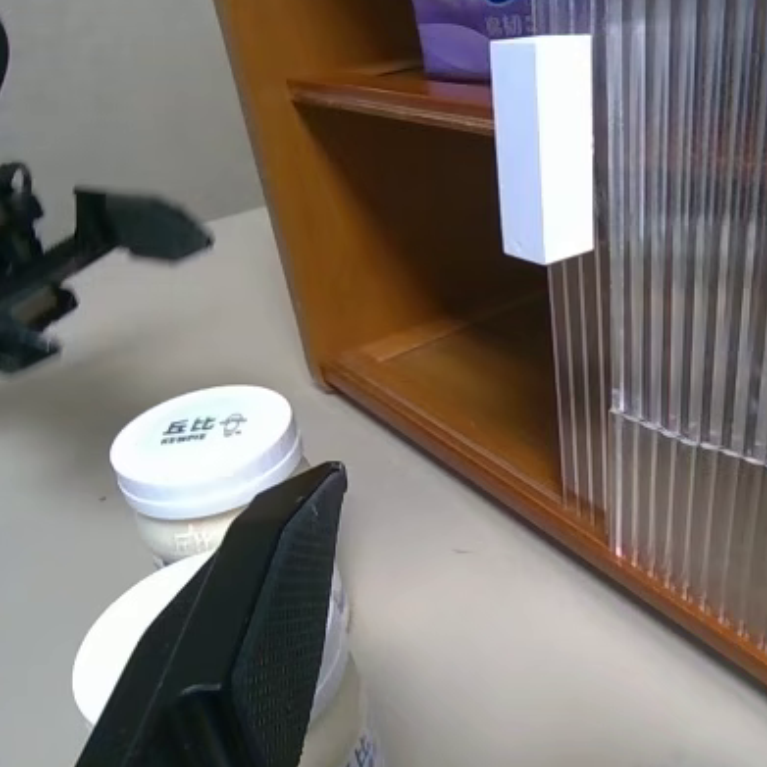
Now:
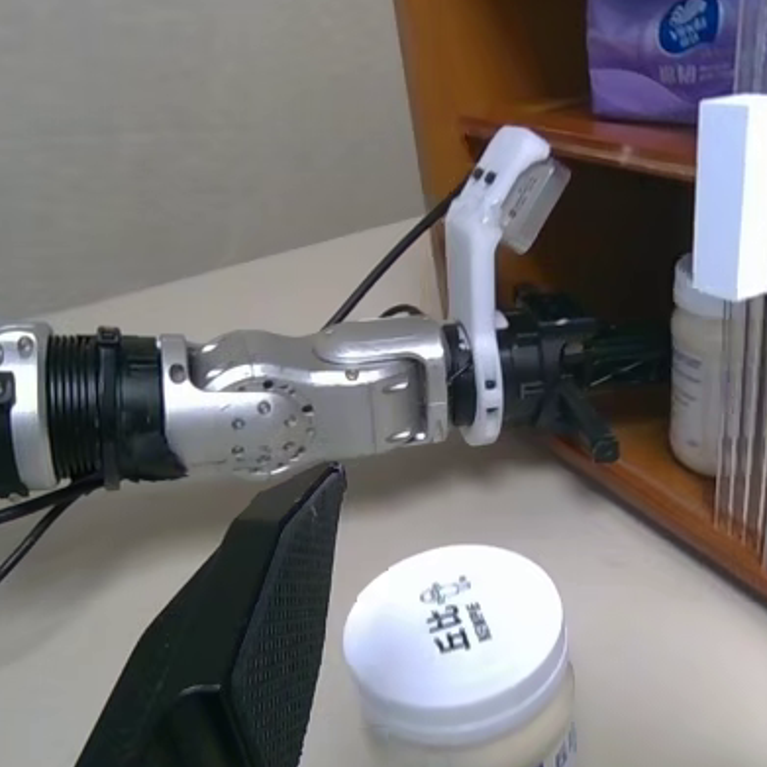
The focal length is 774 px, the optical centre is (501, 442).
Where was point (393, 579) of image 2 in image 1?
[156, 588]
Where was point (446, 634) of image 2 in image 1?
hidden
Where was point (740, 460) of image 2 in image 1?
[579, 434]
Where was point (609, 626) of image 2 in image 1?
[454, 619]
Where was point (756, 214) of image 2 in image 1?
[558, 167]
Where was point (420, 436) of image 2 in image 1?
hidden
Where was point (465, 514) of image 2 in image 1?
hidden
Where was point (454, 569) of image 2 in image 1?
hidden
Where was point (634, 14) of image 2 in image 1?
out of view
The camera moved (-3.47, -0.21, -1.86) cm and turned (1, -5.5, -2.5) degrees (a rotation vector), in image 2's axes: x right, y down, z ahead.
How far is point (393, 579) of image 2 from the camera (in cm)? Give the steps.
Same point in image 1: (156, 588)
Lens distortion: small
With the camera's turn undone = (156, 588) rotated by (-1, 5.5, 2.5) degrees = (235, 583)
Disparity in x = 235 − 393 = -158 px
Pixels from centre = 235 − 501 = -266 px
Depth = (focal length × move right − pixels from centre × move ahead) / disparity = (774 × (-3.47) − (-266) × (-1.86)) / (-158) = (-2685.78 − 494.76) / (-158) = -3180.54 / (-158) = 20.1 cm
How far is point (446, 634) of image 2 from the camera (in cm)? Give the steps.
Same point in image 1: hidden, so can't triangulate
Depth ≈ 18.1 cm
